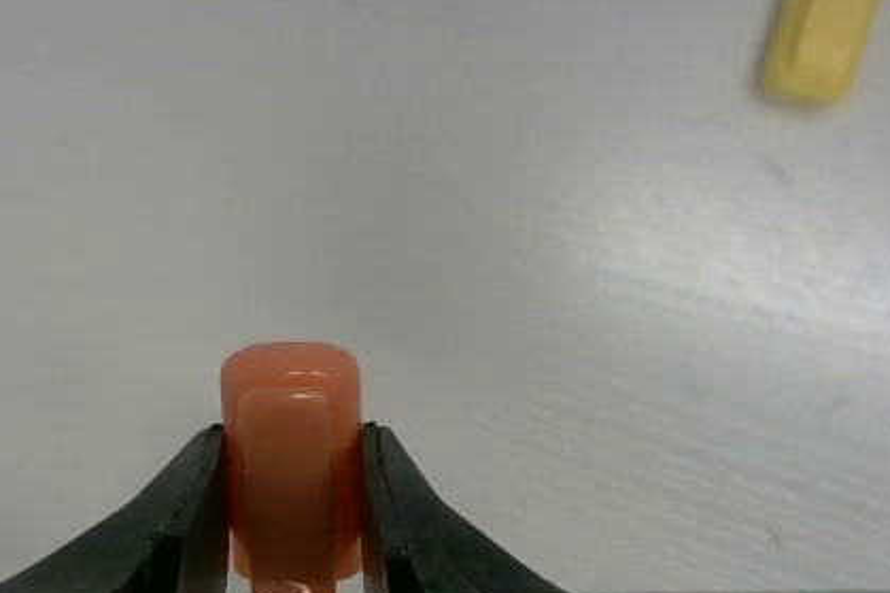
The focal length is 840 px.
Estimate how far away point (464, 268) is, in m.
0.281
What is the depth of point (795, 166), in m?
0.258
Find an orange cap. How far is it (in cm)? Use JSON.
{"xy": [292, 392], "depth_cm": 13.2}
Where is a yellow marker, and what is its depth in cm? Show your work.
Position in the image: (829, 5)
Opposite edges: (784, 1), (869, 28)
Apparent span = √((869 - 784)² + (28 - 1)²) = 89 px
Real span ≈ 2.5 cm
Depth = focal length · real span / apparent span = 840 · 2.5 / 89 = 23.6 cm
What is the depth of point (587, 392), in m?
0.268
